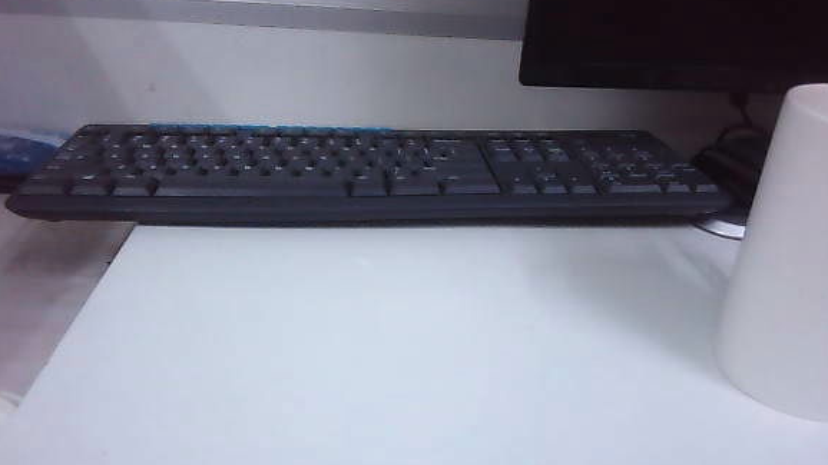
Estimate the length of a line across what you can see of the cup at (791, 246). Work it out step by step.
True span ≈ 13.3 cm
Edge pixels: (791, 90), (791, 412)
Span in pixels = 412 − 90 = 322 px
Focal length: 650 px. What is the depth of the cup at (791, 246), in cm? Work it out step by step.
Distance from the camera = focal length × true span ÷ span in pixels = 650 × 13.3 ÷ 322 = 26.8 cm
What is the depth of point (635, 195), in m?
0.419
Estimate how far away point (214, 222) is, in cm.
39.5
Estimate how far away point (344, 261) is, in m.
0.371
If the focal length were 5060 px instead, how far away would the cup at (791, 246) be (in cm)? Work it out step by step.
Distance from the camera = focal length × true span ÷ span in pixels = 5060 × 13.3 ÷ 322 = 209.0 cm
